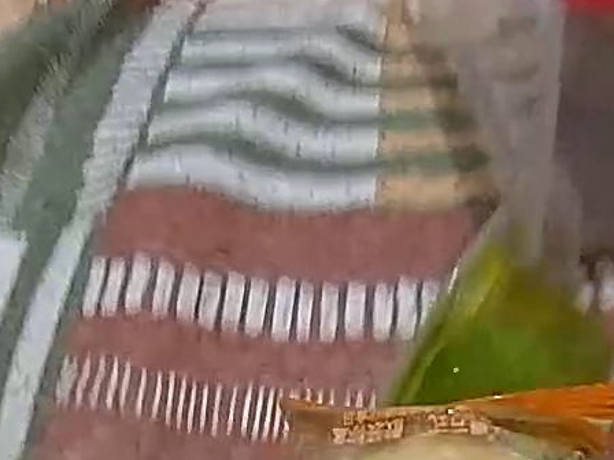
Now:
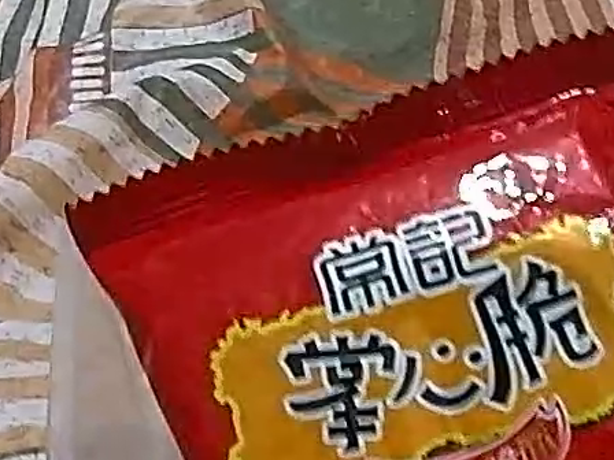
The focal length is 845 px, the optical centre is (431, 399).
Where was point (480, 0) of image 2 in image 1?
out of view
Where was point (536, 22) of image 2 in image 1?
out of view
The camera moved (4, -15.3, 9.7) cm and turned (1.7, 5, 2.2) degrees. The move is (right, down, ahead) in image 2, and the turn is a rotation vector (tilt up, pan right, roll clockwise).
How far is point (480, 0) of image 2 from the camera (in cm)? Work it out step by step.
Match in image 1: out of view, so can't triangulate
Estimated depth ≈ 47.9 cm
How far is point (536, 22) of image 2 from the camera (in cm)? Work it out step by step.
Match in image 1: out of view, so can't triangulate
Estimated depth ≈ 48.2 cm
